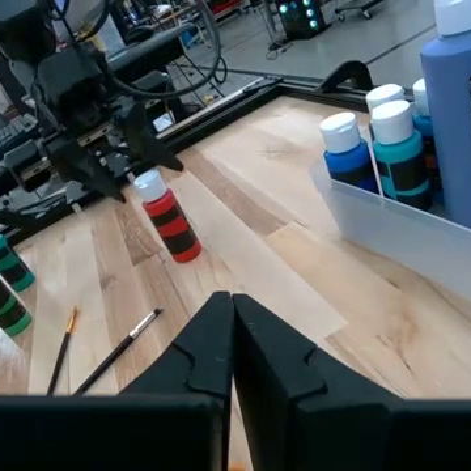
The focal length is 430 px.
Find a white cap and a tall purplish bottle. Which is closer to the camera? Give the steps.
White cap: at (394, 113), depth ~ 29.5 cm
Tall purplish bottle: at (463, 54), depth ~ 24.3 cm
Compare the depths: 24.3 < 29.5
Answer: tall purplish bottle
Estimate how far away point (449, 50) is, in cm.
24.8
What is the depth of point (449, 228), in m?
0.246
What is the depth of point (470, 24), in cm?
24.1
